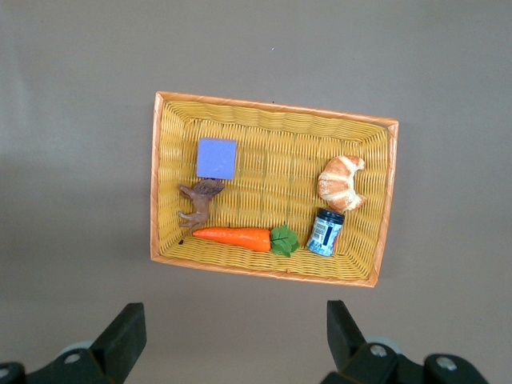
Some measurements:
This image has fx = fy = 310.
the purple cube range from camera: 49.5 cm.
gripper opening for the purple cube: 5.9 cm.
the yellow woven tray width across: 38.9 cm.
